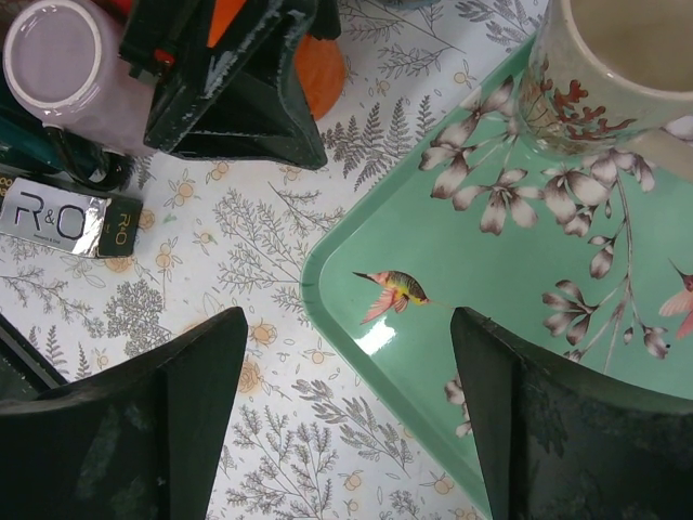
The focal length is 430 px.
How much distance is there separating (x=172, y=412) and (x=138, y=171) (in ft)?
1.040

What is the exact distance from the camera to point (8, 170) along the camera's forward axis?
1.094 feet

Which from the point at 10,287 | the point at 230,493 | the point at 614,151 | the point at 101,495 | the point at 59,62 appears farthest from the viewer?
the point at 10,287

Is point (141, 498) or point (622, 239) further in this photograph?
point (622, 239)

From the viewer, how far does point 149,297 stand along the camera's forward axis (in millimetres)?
352

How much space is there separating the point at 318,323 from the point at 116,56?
22.4cm

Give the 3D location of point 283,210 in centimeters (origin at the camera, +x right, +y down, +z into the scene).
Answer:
(-5.3, -4.2, 33.4)

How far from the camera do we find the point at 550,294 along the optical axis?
29.8 centimetres

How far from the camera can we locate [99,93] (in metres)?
0.272

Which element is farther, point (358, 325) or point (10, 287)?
point (10, 287)

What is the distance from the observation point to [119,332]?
35.7cm

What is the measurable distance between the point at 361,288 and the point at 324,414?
10.3 cm

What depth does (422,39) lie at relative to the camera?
12.45 inches

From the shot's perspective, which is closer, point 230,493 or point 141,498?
point 141,498

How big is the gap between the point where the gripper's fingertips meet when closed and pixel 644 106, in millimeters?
150

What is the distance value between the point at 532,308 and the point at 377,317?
4.37 inches

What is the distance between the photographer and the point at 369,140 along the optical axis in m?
0.323

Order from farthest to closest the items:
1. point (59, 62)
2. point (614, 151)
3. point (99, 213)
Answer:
point (99, 213)
point (614, 151)
point (59, 62)

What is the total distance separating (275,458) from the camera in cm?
33.6

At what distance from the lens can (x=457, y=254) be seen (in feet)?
1.013

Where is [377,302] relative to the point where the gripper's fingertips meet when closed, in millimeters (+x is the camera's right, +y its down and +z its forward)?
(22, 9, 170)

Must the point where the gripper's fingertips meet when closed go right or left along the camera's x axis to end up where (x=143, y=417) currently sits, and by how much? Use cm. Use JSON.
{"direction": "left", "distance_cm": 3.7}

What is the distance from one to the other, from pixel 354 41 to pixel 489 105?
0.114 meters

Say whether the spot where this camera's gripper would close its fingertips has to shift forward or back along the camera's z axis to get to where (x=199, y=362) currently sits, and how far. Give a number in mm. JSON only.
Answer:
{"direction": "back", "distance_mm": 43}

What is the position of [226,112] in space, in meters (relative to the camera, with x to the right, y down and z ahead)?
(-0.050, -0.061, 0.169)

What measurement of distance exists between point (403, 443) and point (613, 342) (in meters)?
0.167

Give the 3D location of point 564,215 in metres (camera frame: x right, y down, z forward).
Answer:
(0.151, -0.035, 0.297)
